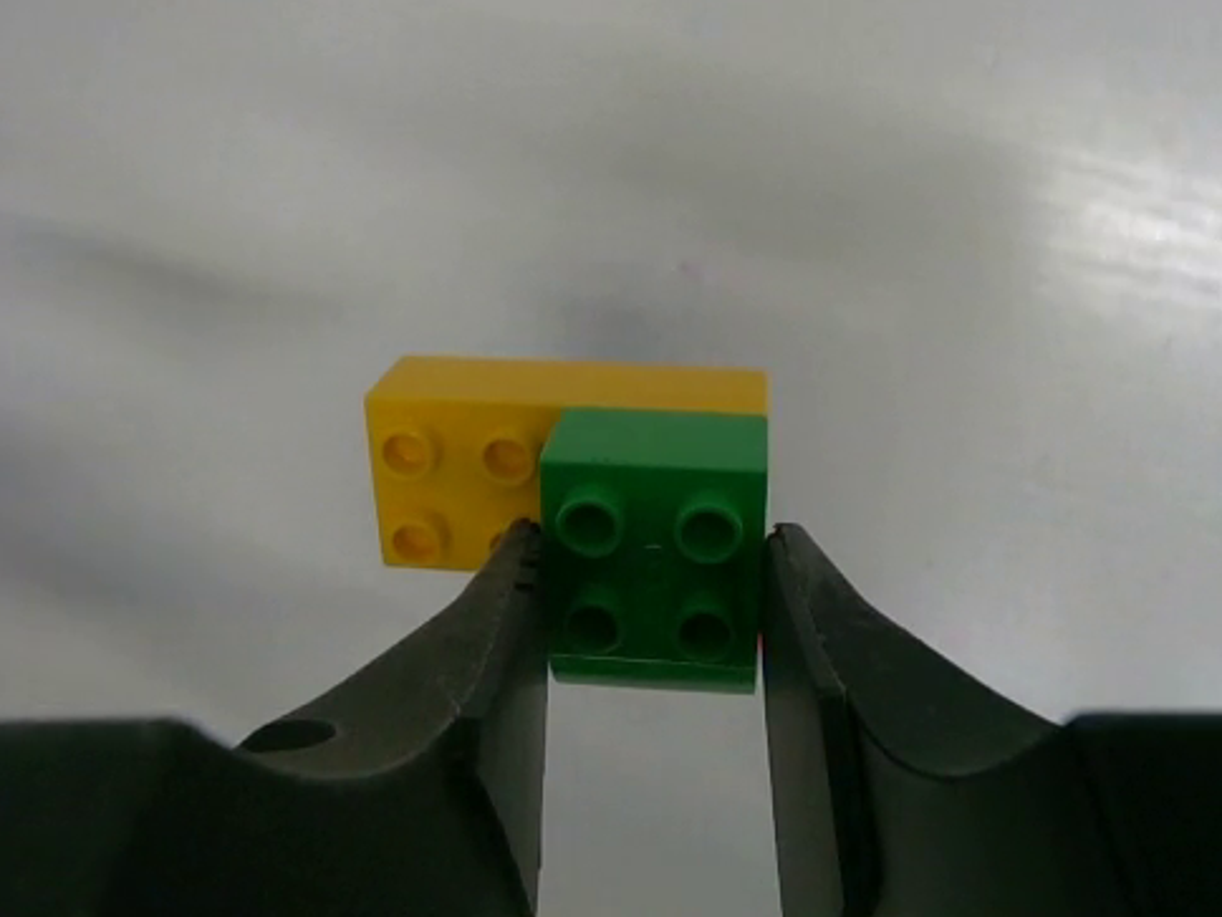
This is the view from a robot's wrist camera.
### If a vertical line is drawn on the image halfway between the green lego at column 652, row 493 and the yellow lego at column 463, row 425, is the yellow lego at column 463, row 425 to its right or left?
Left

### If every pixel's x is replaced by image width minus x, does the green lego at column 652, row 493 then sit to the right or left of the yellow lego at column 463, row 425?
Left

